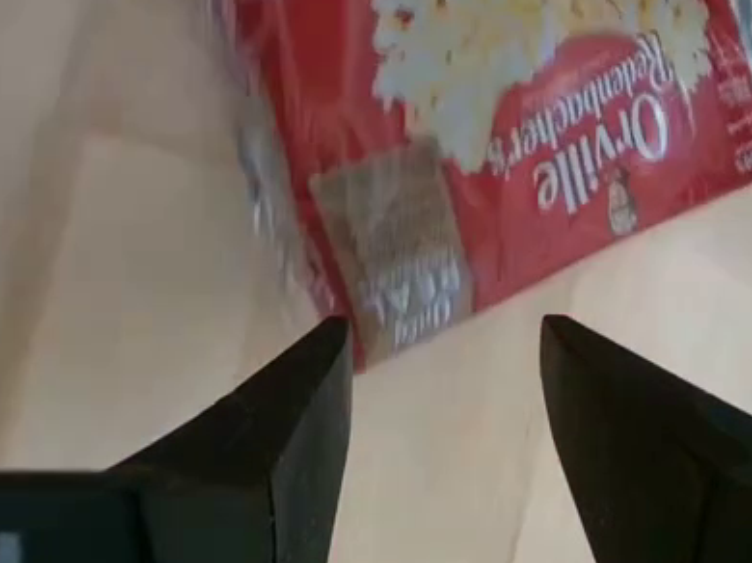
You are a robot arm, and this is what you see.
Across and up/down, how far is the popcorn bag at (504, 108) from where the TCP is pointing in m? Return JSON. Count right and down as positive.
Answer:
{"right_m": 0.015, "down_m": -0.030}
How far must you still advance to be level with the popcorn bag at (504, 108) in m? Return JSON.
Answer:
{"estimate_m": 0.054}
